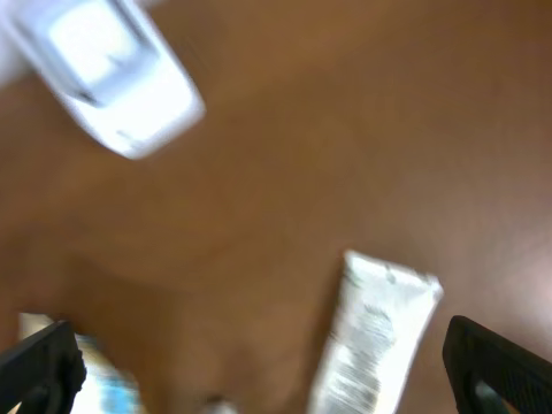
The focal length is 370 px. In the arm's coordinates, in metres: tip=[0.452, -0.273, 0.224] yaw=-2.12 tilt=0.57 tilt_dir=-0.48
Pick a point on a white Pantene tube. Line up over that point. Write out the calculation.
White Pantene tube: pixel (391, 294)
Going straight down, the gripper lands at: (274, 275)
Offset right in the picture ≈ 0.095 m
Offset up in the picture ≈ -0.012 m
Picture right, in the arm's axes = (cos(yaw), sin(yaw)) = (cos(-2.12), sin(-2.12)) = (-0.522, -0.853)
Picture up, in the arm's axes = (-sin(yaw), cos(yaw)) = (0.853, -0.522)
Move = offset right × picture right + offset up × picture up = 0.095 × (-0.522, -0.853) + (-0.012) × (0.853, -0.522) = (-0.060, -0.075) m
Target = tip + move = (0.452, -0.273) + (-0.060, -0.075) = (0.392, -0.348) m
Distance to move = √((-0.060)² + (-0.075)²) = 0.096 m
Lined up already (within 0.02 m)? 0.096 ≥ 0.02, so no
